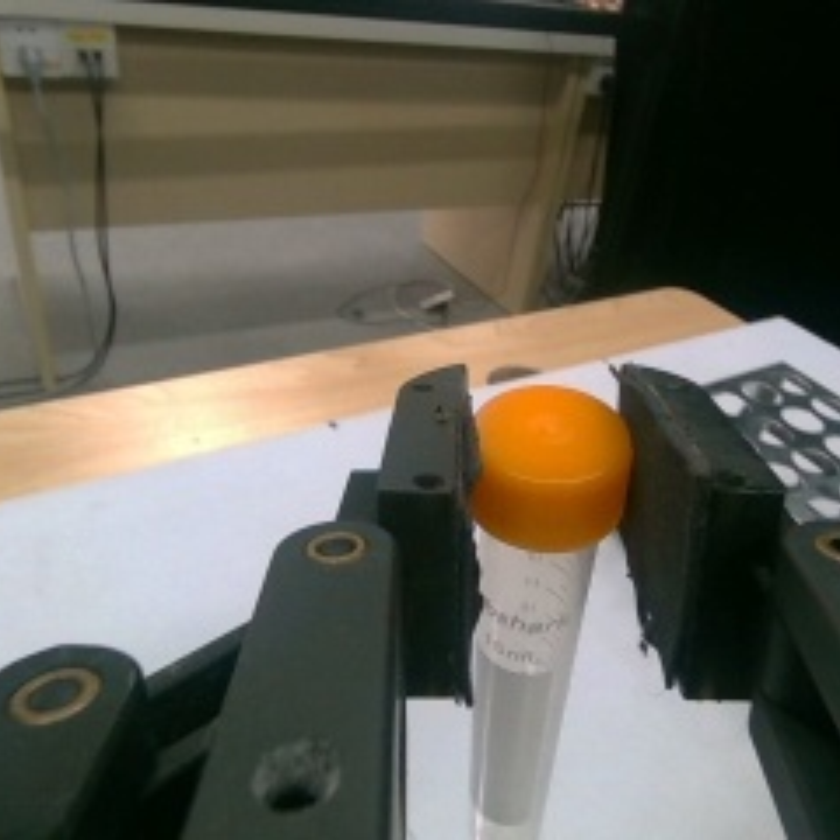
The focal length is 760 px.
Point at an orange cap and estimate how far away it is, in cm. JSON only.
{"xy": [554, 439], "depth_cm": 9.0}
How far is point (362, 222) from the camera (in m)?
2.427
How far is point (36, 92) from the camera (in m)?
1.215
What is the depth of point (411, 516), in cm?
7.5
